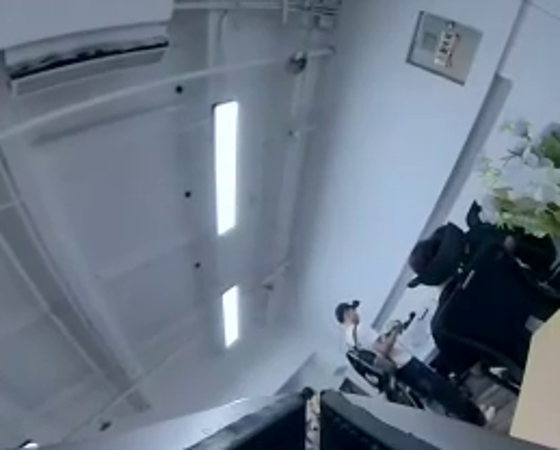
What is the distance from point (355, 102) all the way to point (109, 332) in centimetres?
342.8

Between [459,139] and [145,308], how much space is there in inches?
143.19

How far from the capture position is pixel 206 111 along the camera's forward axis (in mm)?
2802

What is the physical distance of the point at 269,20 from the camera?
2.405 meters

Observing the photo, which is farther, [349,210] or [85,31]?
[349,210]

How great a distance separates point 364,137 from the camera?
3128mm

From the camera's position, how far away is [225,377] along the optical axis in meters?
4.793

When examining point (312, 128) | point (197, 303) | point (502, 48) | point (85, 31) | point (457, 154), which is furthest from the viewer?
point (197, 303)

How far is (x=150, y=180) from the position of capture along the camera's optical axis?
2781 millimetres

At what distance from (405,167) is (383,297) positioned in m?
1.731

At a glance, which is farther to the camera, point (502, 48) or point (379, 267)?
point (379, 267)

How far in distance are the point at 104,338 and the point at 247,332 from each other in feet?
8.468

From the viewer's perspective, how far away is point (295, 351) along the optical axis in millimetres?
5095

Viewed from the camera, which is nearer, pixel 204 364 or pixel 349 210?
pixel 349 210

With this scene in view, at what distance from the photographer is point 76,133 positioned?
6.917 feet

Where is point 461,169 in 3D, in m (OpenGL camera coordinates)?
(1.616, 0.509, -2.656)

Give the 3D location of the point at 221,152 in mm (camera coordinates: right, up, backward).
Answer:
(-430, 531, -2370)

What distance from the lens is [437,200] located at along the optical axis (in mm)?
2905

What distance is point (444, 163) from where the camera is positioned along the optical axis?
2715 mm

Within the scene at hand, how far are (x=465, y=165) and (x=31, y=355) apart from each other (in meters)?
4.480

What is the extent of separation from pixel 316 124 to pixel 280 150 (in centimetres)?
49.2

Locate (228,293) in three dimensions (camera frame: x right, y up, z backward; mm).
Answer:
(-589, -763, -3626)

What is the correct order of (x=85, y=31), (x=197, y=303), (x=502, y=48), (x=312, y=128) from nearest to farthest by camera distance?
(x=85, y=31) → (x=502, y=48) → (x=312, y=128) → (x=197, y=303)
